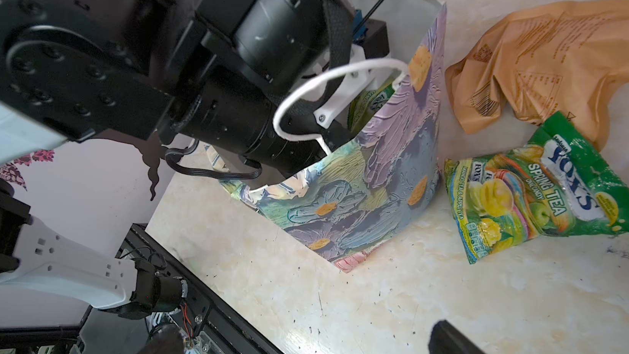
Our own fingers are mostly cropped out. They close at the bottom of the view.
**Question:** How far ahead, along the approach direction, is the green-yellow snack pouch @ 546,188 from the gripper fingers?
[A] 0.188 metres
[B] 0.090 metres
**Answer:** [A] 0.188 metres

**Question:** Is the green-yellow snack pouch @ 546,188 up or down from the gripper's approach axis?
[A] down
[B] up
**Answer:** [A] down

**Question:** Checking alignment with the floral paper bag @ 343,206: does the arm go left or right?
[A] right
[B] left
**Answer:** [A] right

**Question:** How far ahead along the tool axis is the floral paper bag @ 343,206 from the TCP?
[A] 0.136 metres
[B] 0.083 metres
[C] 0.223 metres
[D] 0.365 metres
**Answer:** [A] 0.136 metres

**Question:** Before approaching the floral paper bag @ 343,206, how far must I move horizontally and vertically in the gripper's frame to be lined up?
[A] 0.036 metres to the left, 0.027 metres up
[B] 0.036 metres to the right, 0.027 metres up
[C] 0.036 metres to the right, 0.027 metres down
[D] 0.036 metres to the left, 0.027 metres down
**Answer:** [C] 0.036 metres to the right, 0.027 metres down

